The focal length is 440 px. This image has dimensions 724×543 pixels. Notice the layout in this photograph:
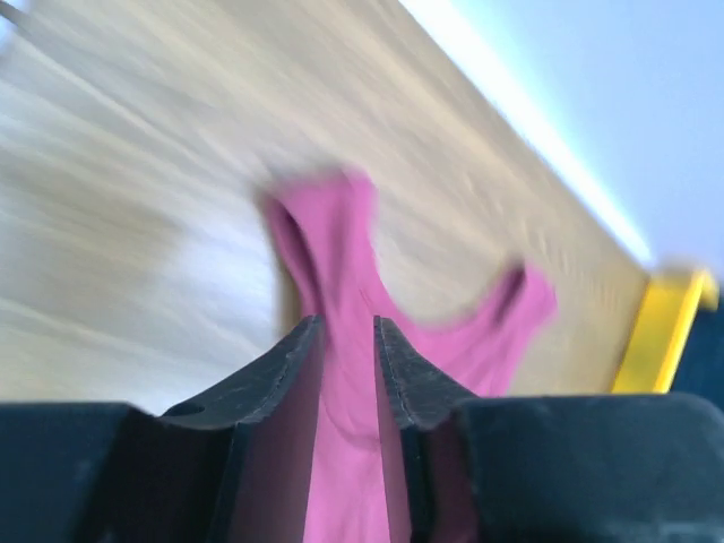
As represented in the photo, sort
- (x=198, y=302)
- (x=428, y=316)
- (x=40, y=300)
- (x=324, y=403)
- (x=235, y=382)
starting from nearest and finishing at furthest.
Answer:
1. (x=235, y=382)
2. (x=40, y=300)
3. (x=198, y=302)
4. (x=324, y=403)
5. (x=428, y=316)

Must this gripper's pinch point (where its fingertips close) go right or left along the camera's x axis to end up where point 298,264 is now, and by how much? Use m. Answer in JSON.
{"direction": "left", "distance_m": 0.036}

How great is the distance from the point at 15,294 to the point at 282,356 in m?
0.167

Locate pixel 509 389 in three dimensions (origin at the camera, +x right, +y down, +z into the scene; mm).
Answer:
(146, 113, 447)

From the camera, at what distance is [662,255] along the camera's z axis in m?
0.517

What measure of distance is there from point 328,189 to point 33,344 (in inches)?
6.92

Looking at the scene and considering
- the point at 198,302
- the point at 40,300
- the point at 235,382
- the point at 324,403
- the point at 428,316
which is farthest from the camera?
the point at 428,316

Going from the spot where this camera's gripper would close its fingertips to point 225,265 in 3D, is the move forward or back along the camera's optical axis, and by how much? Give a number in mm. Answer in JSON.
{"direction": "forward", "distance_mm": 102}

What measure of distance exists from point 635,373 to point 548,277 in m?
0.236

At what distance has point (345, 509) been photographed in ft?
1.124

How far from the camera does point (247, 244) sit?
0.844ft

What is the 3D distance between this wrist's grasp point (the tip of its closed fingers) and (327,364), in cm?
16.3

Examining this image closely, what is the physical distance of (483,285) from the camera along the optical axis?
39.0 cm

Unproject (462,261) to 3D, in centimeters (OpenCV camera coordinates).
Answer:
(8.1, -1.3, 36.8)

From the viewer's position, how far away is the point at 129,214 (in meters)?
0.219

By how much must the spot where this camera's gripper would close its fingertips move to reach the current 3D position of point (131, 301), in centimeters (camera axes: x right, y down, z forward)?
(-11.4, -0.4, 7.7)

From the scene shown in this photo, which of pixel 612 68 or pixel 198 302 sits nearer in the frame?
pixel 198 302

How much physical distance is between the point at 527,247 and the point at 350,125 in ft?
0.734

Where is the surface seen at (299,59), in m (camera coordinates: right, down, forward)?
(-0.038, -0.127, 0.256)

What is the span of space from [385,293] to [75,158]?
0.201m

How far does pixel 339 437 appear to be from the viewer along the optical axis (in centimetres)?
32.4

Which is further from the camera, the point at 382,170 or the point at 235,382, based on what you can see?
the point at 382,170

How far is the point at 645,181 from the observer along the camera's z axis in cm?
39.1

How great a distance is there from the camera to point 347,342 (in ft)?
1.022

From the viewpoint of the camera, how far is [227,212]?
24.7 cm

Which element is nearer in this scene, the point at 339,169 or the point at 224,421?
the point at 224,421

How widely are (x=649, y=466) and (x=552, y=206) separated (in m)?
0.441
